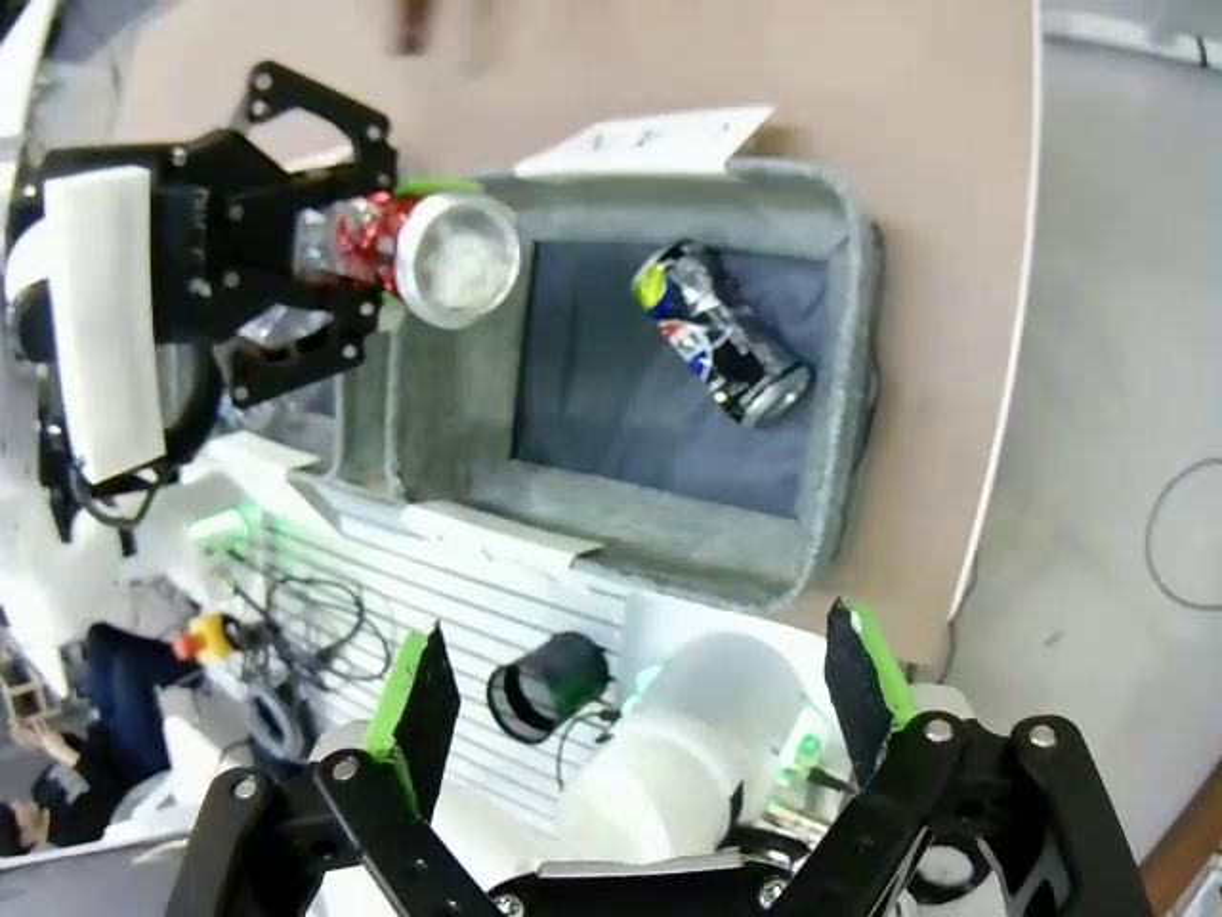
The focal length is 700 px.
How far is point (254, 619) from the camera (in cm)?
93.4
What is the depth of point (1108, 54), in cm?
82.7
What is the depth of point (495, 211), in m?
0.24
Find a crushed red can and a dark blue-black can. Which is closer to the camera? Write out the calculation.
Crushed red can: pixel (411, 245), depth ≈ 22.3 cm
Dark blue-black can: pixel (720, 335), depth ≈ 39.0 cm
Compare the depths: 22.3 < 39.0
Closer to the camera: crushed red can
